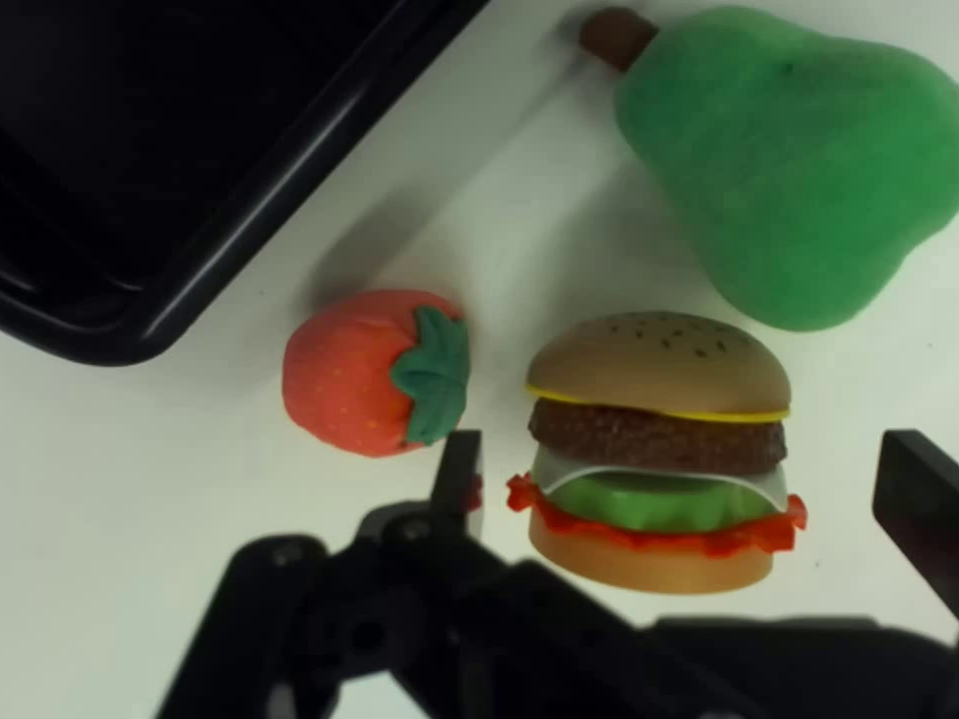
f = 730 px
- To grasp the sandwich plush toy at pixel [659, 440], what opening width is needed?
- 5.6 cm.
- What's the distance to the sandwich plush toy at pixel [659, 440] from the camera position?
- 15.7 cm.
